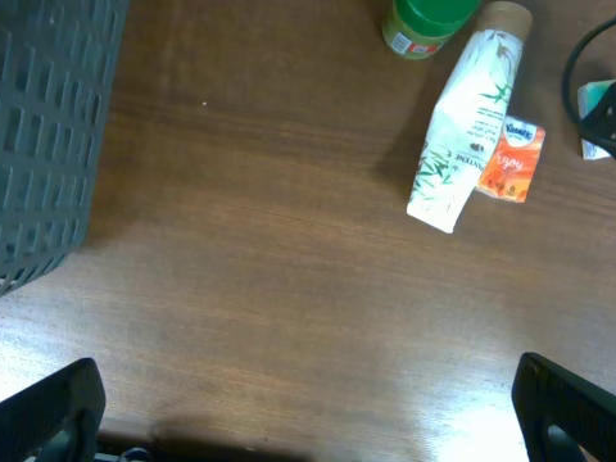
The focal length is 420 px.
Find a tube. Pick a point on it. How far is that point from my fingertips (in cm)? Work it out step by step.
Where the fingertips would meet: at (308, 379), depth ≈ 9.5 cm
Tube: at (471, 104), depth ≈ 38.7 cm
Ahead = object depth − fingertip depth = 38.7 − 9.5 = 29.2 cm
Right of the fingertips ≈ 14.9 cm
Down from the fingertips ≈ -15.3 cm
Straight-line distance = √(ahead² + right² + down²) = √(29.2² + 14.9² + (-15.3)²) = 36.2 cm
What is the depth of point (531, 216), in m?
0.430
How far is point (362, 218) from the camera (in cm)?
42.3
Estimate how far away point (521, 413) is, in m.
0.093
